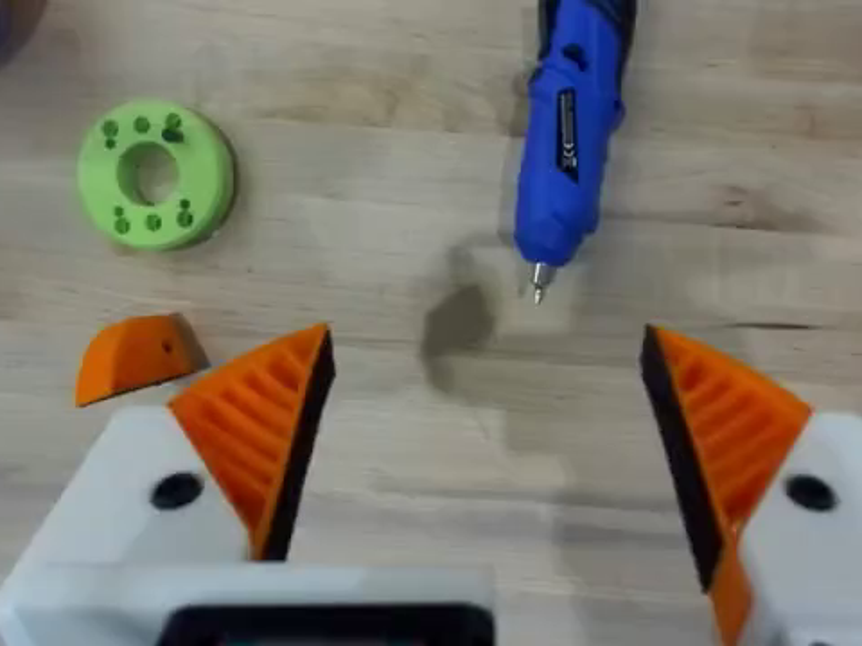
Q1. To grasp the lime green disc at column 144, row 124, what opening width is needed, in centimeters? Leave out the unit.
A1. 9.0

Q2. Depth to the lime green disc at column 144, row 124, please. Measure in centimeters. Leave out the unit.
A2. 39.5

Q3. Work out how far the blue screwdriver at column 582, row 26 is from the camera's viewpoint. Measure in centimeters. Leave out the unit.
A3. 36.2

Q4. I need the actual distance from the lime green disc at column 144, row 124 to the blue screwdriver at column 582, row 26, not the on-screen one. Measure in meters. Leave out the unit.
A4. 0.265

